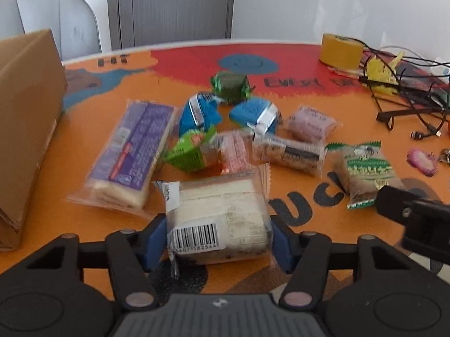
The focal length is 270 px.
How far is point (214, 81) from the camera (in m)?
0.28
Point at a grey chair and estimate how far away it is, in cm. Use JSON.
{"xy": [31, 16], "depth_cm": 62.1}
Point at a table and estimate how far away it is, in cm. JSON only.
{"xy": [187, 43], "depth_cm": 47.1}
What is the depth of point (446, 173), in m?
0.23
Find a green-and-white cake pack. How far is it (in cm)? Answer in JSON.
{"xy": [363, 168], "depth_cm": 19.5}
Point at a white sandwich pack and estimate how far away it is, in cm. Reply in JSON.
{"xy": [219, 218], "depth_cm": 13.3}
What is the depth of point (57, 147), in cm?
22.9
